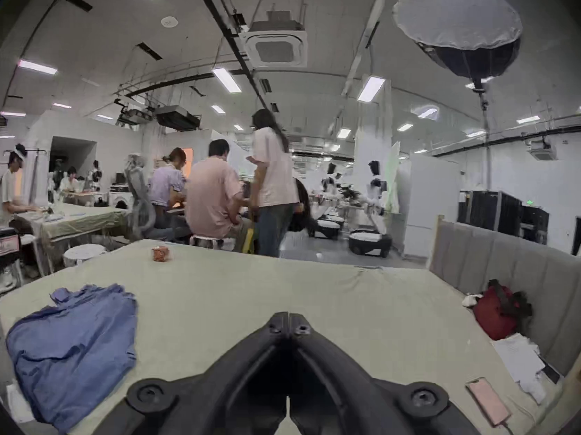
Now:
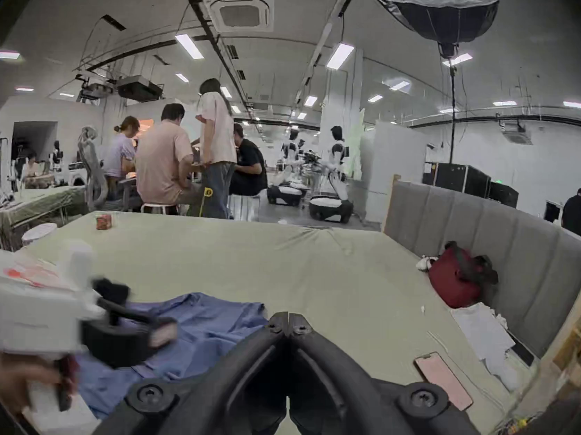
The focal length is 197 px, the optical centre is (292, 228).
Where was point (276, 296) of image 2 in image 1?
[358, 346]
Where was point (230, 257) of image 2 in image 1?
[303, 306]
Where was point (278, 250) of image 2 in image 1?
[346, 297]
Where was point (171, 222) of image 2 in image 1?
[228, 259]
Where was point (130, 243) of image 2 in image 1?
[191, 286]
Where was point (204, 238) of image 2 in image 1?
[270, 284]
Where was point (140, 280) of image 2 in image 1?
[217, 332]
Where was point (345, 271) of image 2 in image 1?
[409, 317]
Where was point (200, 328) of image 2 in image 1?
hidden
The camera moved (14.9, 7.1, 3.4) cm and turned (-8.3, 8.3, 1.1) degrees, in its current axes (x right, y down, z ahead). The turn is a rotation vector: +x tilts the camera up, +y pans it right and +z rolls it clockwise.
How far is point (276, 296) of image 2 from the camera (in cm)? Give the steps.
Same point in image 1: (358, 346)
Lens distortion: too large to triangulate
Depth ≈ 47.1 cm
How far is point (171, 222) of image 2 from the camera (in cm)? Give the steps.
Same point in image 1: (228, 259)
Lens distortion: too large to triangulate
Depth ≈ 81.4 cm
